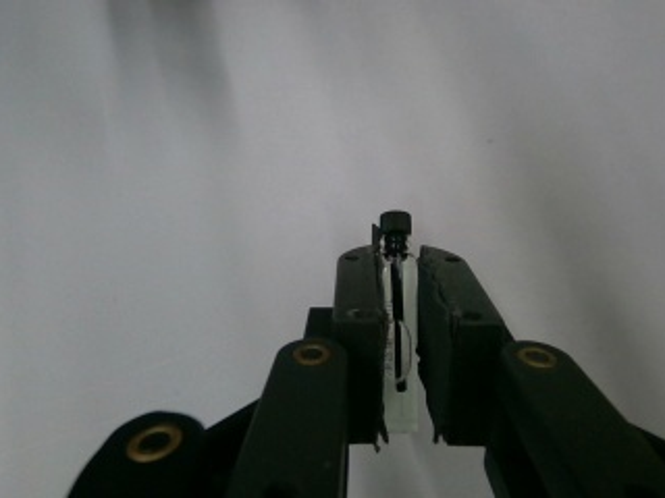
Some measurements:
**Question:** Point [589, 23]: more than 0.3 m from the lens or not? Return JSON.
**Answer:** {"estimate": false}

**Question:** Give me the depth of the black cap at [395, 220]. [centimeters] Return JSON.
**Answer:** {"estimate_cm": 9}

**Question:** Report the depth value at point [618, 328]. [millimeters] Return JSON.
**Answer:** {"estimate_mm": 125}

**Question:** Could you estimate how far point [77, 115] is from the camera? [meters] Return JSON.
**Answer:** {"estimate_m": 0.17}

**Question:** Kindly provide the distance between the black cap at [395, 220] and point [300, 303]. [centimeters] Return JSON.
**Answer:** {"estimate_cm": 6}

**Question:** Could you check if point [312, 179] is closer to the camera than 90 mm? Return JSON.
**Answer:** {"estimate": false}

